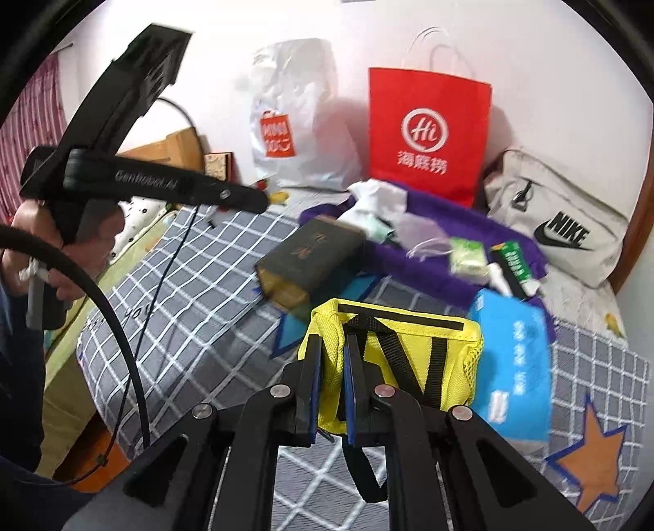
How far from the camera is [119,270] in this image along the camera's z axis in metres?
0.76

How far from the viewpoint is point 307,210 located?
13.98 inches

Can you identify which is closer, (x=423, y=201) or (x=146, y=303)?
(x=146, y=303)

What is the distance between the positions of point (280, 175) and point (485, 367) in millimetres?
518

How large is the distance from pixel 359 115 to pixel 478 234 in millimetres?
399

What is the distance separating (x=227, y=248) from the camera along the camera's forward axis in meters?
0.39

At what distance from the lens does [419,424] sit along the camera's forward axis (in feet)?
0.20

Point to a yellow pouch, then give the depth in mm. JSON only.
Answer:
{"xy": [409, 360], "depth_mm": 126}

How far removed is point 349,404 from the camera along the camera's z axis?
0.08 m

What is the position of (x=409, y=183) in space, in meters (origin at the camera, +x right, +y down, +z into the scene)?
(0.157, -0.190, 0.465)

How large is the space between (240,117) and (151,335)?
735 mm

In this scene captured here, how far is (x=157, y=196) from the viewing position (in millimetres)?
96

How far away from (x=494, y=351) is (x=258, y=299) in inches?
10.41

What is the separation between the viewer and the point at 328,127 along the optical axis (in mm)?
420

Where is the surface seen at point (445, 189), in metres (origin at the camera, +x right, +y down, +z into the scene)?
(0.220, -0.171, 0.430)

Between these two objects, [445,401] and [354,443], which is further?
[445,401]

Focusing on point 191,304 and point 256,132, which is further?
point 256,132

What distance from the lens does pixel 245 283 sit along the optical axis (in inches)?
12.93
